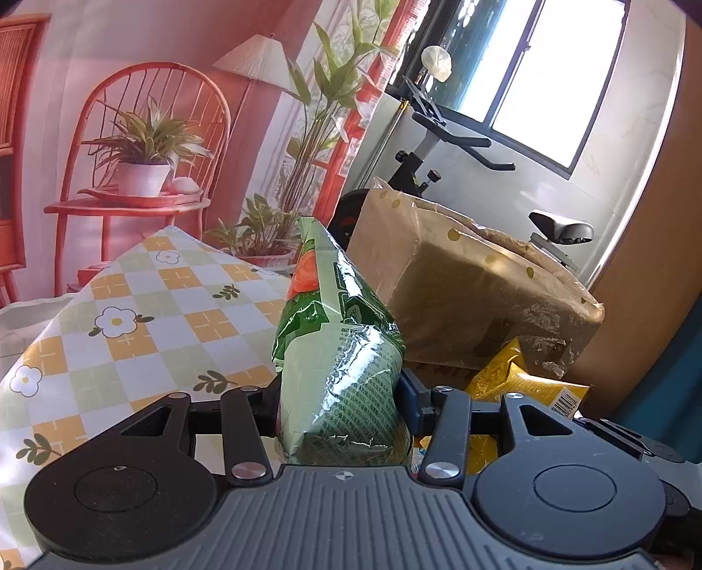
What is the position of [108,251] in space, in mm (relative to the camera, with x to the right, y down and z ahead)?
(-601, -115, 667)

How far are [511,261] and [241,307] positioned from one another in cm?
34.5

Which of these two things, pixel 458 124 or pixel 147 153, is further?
pixel 458 124

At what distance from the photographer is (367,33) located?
76.7 centimetres

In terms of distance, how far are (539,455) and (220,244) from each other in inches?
39.16

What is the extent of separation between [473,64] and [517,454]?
1.950 meters

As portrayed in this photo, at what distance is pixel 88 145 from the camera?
1.592 ft

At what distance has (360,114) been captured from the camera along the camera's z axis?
98.2cm

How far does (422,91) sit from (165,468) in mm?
1498

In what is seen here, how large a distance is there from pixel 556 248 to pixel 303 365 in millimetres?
1089

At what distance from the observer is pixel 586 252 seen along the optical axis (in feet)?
3.389

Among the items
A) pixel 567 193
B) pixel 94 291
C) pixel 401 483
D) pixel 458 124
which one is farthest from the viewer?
pixel 458 124

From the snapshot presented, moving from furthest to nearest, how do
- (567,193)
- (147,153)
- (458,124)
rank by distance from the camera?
(458,124), (567,193), (147,153)

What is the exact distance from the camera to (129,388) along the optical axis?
0.262m

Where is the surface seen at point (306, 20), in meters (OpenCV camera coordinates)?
(-0.101, -0.725, 0.629)

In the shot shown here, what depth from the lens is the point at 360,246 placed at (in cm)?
38.5

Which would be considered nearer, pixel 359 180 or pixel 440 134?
pixel 440 134

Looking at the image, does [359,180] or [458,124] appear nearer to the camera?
[458,124]

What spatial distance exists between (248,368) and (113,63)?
668 mm

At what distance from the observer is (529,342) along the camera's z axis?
0.315 m

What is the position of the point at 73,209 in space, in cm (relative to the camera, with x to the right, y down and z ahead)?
(-62.1, -20.1, 53.8)

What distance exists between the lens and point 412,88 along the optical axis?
1.071 meters

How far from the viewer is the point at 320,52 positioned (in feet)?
2.385
